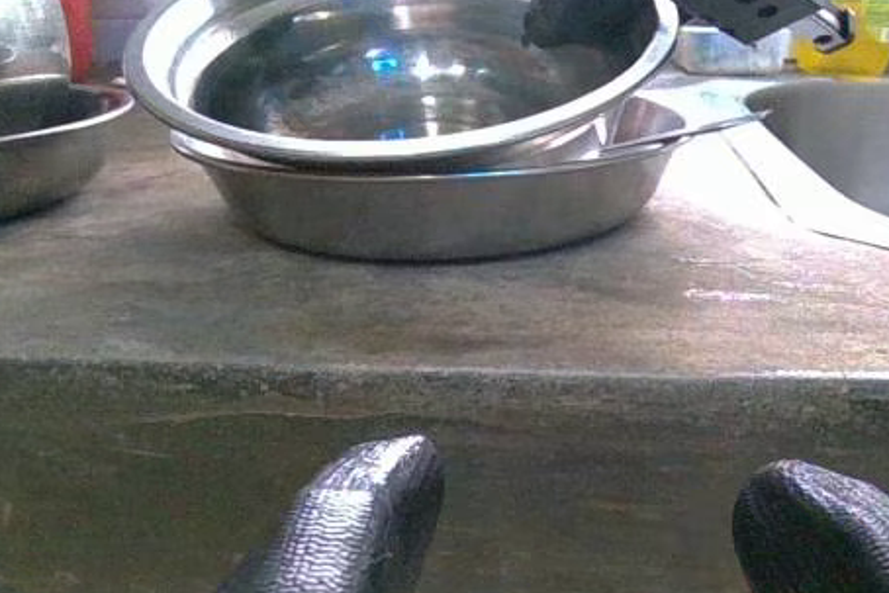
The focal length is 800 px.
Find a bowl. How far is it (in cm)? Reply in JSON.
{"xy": [367, 53], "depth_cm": 29.2}
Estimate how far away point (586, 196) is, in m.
0.226
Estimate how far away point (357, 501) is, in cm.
7.7
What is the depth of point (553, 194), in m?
0.219
